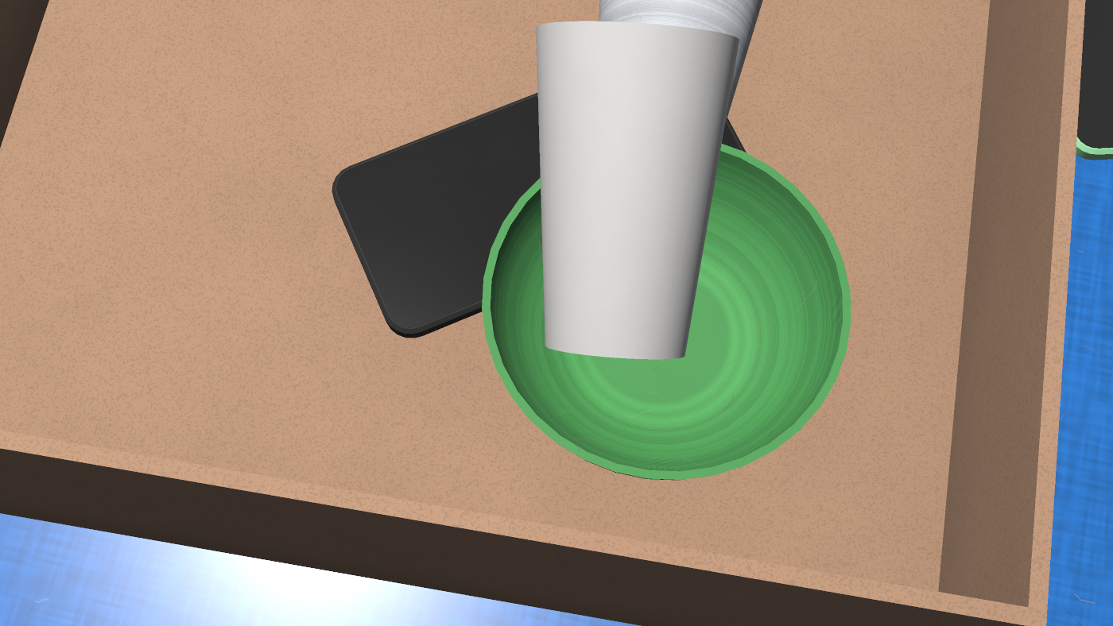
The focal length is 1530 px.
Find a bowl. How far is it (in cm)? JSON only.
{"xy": [734, 348], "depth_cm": 58.2}
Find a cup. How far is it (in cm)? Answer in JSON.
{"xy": [627, 179], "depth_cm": 49.8}
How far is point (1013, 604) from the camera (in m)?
0.456
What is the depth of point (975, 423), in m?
0.542
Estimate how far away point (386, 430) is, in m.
0.577
